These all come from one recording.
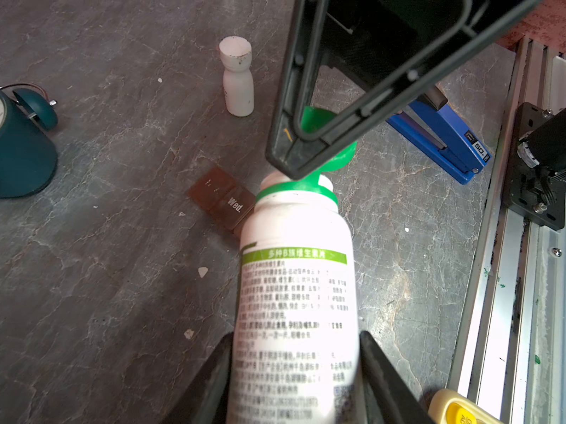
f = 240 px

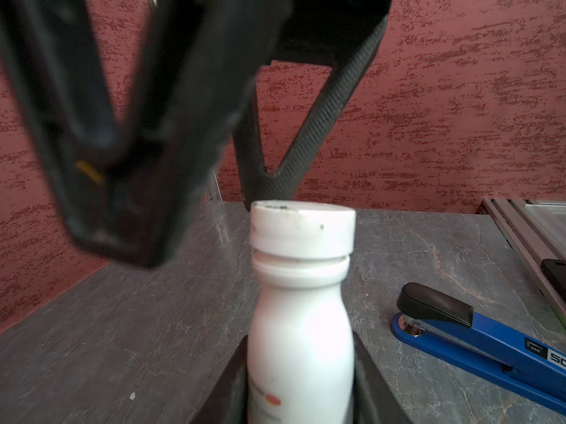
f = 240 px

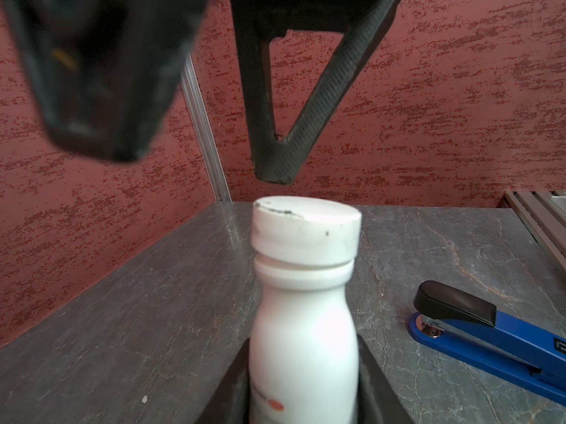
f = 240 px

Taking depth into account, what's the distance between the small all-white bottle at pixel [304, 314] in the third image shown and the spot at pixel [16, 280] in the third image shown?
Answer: A straight line from the small all-white bottle at pixel [304, 314] in the third image shown to the spot at pixel [16, 280] in the third image shown would be 22 inches long.
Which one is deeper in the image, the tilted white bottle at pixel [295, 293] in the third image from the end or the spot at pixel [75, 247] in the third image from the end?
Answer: Depth comparison of the spot at pixel [75, 247] in the third image from the end and the tilted white bottle at pixel [295, 293] in the third image from the end: the farther is the spot at pixel [75, 247] in the third image from the end.
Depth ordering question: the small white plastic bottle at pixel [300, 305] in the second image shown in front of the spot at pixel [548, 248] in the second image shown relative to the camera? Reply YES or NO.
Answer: YES
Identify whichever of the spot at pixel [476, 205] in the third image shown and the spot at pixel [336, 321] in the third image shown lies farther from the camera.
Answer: Of the pair the spot at pixel [476, 205] in the third image shown and the spot at pixel [336, 321] in the third image shown, the one farther out is the spot at pixel [476, 205] in the third image shown.
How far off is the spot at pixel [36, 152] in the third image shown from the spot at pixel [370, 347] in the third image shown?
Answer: The 3D distance between the spot at pixel [370, 347] in the third image shown and the spot at pixel [36, 152] in the third image shown comes to 22 inches.
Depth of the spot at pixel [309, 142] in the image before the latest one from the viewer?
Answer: The distance from the camera to the spot at pixel [309, 142] in the image before the latest one is 4 inches.
